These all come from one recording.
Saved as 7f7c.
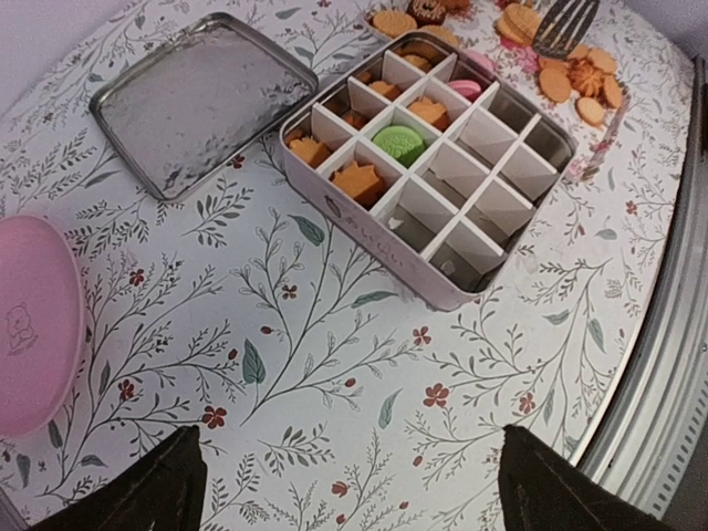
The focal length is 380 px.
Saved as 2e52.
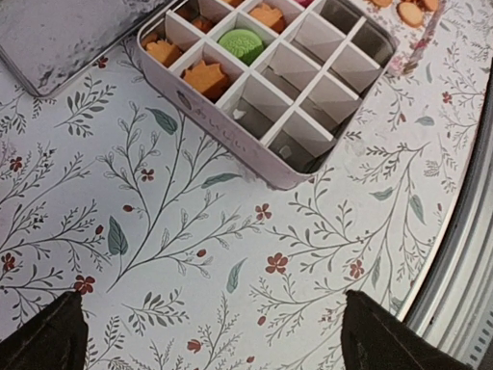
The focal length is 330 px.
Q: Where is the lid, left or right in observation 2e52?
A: Left
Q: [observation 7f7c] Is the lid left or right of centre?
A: Left
